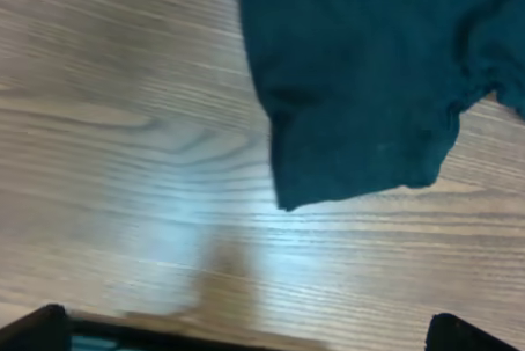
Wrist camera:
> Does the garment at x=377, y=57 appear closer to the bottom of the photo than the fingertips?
No.
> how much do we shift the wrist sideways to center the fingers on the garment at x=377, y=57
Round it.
The horizontal offset in the image from the tool tip to the garment at x=377, y=57 is 8 cm right.
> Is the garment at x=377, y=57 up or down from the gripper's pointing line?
In gripper coordinates, pointing straight at the garment at x=377, y=57 requires the gripper to move up.
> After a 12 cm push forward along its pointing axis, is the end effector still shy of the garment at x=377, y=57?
yes
